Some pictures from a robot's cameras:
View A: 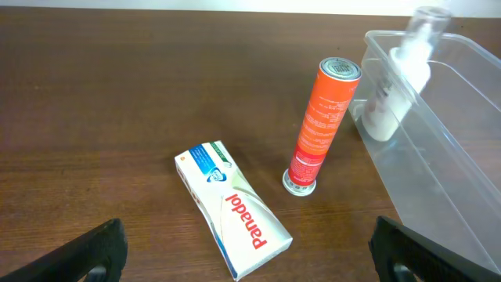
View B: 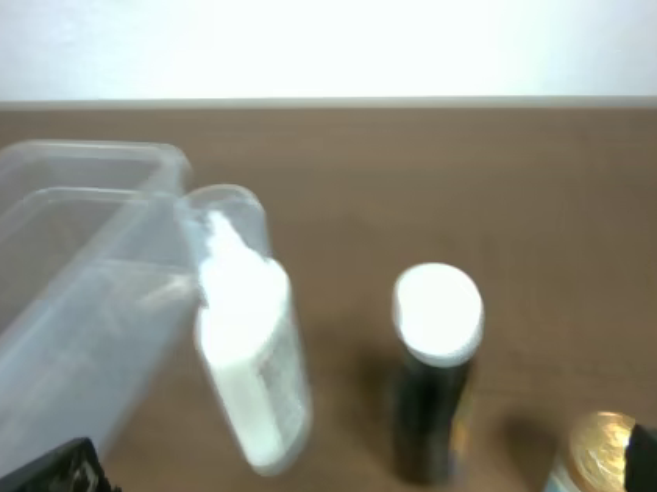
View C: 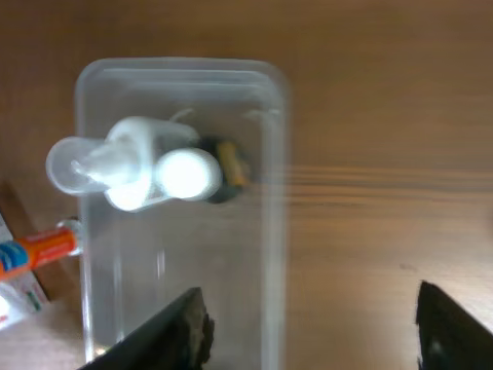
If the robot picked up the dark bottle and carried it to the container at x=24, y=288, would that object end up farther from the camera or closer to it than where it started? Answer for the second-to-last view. Farther
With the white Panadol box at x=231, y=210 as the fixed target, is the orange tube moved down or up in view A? Down
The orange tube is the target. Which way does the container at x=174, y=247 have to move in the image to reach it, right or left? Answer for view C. Left
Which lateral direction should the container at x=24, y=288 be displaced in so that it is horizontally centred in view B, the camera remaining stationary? Right
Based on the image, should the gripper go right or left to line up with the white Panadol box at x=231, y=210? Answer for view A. Left
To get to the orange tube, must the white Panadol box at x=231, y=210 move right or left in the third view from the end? Right
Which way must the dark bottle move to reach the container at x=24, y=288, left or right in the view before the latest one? Left
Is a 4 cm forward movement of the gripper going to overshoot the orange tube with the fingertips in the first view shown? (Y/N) N
